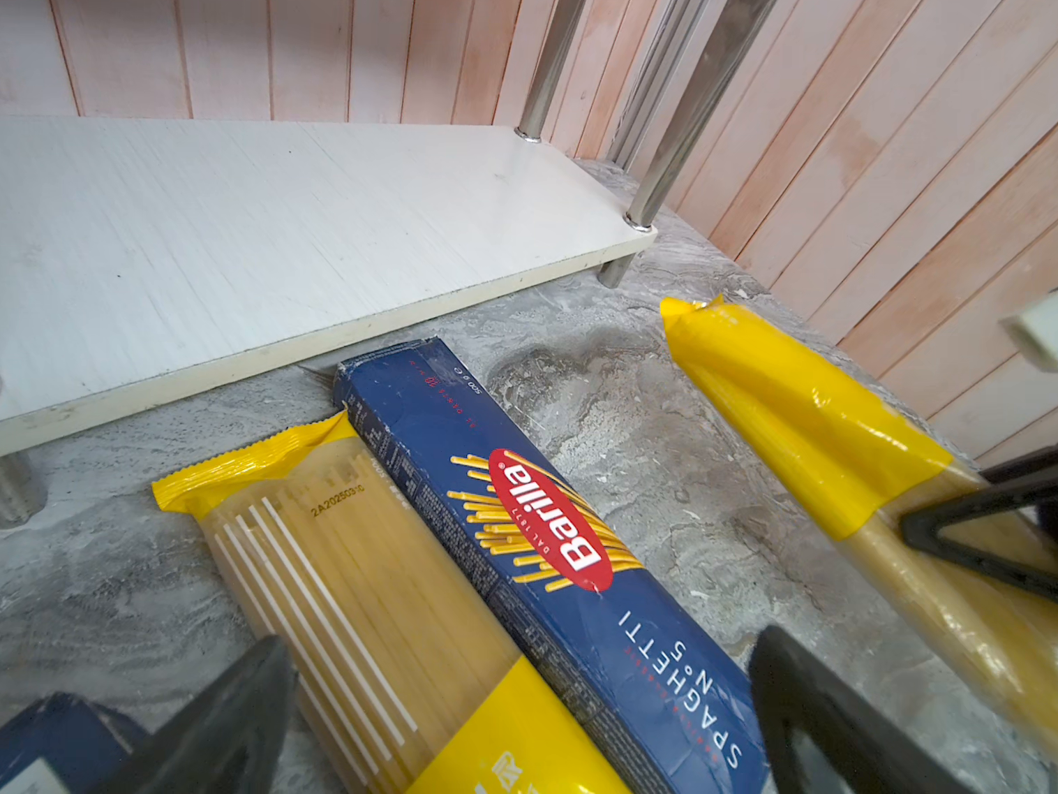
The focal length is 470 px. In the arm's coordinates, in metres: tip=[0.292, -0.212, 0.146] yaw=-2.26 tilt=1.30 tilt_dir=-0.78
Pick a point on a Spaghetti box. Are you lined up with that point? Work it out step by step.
Spaghetti box: pixel (657, 693)
Spot straight below the gripper: (424, 772)
Offset right in the picture ≈ 0.094 m
Offset up in the picture ≈ 0.029 m
Picture right, in the arm's axes = (cos(yaw), sin(yaw)) = (cos(-2.26), sin(-2.26)) = (-0.636, -0.772)
Picture up, in the arm's axes = (-sin(yaw), cos(yaw)) = (0.772, -0.636)
Move = offset right × picture right + offset up × picture up = 0.094 × (-0.636, -0.772) + 0.029 × (0.772, -0.636) = (-0.037, -0.091) m
Goal = tip + move = (0.292, -0.212) + (-0.037, -0.091) = (0.255, -0.303) m
Length of the move = √((-0.037)² + (-0.091)²) = 0.098 m
Lined up (within 0.02 m)? 0.098 ≥ 0.02, so no
